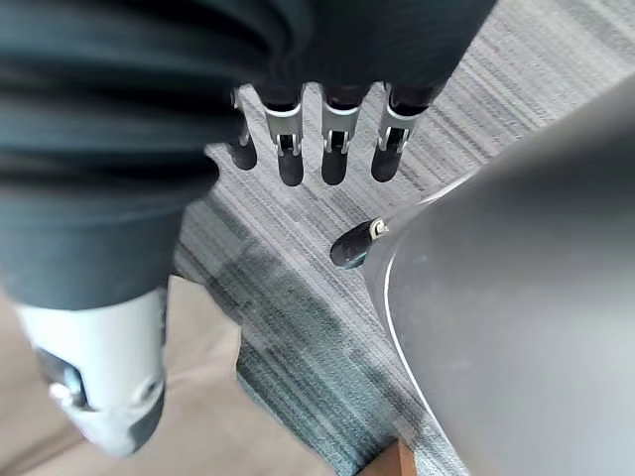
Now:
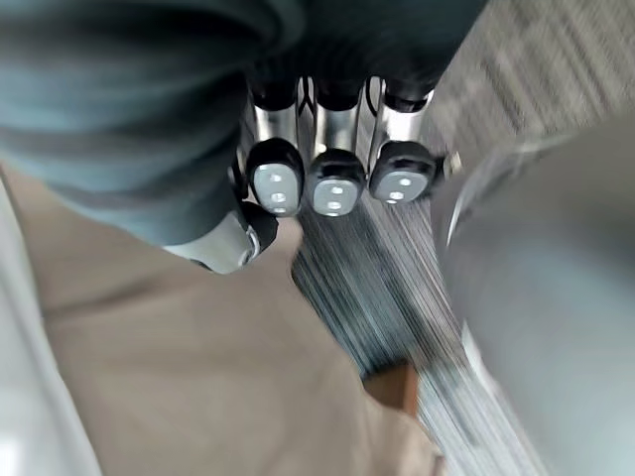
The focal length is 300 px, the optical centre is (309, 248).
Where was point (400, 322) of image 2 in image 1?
[377, 396]
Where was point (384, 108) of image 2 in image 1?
on the gripper
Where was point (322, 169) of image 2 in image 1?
moved
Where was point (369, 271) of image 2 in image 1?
[329, 347]
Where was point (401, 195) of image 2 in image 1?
moved
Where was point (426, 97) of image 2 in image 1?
on the gripper
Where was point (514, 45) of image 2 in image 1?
hidden
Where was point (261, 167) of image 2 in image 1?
moved
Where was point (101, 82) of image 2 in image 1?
moved
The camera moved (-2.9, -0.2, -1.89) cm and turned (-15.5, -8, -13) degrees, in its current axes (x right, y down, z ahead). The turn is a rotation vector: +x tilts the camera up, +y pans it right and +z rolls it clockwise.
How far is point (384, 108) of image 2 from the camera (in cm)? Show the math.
Match in image 1: it moves with the camera, so can't triangulate
Depth ≈ 9.9 cm
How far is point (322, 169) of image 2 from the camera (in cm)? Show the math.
Match in image 1: it moved, so can't triangulate
Depth ≈ 10.3 cm
